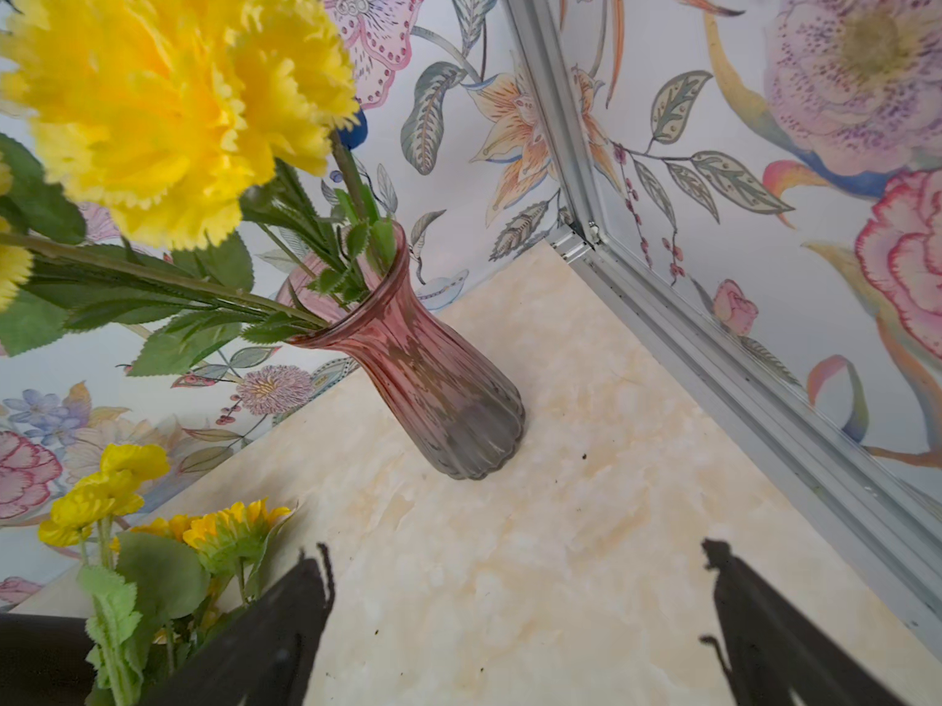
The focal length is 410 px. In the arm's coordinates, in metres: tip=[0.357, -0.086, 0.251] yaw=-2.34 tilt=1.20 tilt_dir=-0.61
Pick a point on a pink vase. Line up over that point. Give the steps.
Pink vase: at (452, 397)
Going straight down, the gripper lands at: (658, 678)
Gap right in the picture ≈ -0.106 m
Gap up in the picture ≈ 0.156 m
Picture right, in the arm's axes = (cos(yaw), sin(yaw)) = (cos(-2.34), sin(-2.34)) = (-0.696, -0.718)
Picture up, in the arm's axes = (-sin(yaw), cos(yaw)) = (0.718, -0.696)
Move = gap right × picture right + gap up × picture up = -0.106 × (-0.696, -0.718) + 0.156 × (0.718, -0.696) = (0.186, -0.032) m
Target = tip + move = (0.357, -0.086) + (0.186, -0.032) = (0.543, -0.118) m
Length of the move = √(0.186² + (-0.032)²) = 0.189 m
Lined up already (within 0.02 m)? 0.189 ≥ 0.02, so no
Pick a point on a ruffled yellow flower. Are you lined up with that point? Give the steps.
Ruffled yellow flower: at (169, 93)
Going straight down, the gripper lands at: (658, 678)
Gap right in the picture ≈ -0.041 m
Gap up in the picture ≈ 0.069 m
Picture right, in the arm's axes = (cos(yaw), sin(yaw)) = (cos(-2.34), sin(-2.34)) = (-0.696, -0.718)
Picture up, in the arm's axes = (-sin(yaw), cos(yaw)) = (0.718, -0.696)
Move = gap right × picture right + gap up × picture up = -0.041 × (-0.696, -0.718) + 0.069 × (0.718, -0.696) = (0.078, -0.019) m
Target = tip + move = (0.357, -0.086) + (0.078, -0.019) = (0.435, -0.105) m
Length of the move = √(0.078² + (-0.019)²) = 0.080 m
Lined up (within 0.02 m)? 0.080 ≥ 0.02, so no
